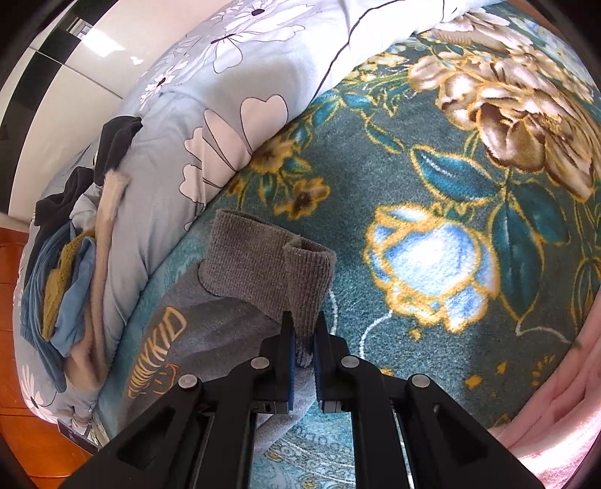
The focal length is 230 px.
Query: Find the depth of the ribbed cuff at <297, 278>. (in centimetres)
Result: around 10.8 cm
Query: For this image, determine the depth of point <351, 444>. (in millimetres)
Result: around 110 mm
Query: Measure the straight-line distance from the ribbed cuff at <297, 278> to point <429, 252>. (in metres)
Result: around 0.075 m
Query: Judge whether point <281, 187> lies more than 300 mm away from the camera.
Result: no
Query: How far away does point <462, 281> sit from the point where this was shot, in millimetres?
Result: around 103 mm
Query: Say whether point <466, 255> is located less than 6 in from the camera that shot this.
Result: yes
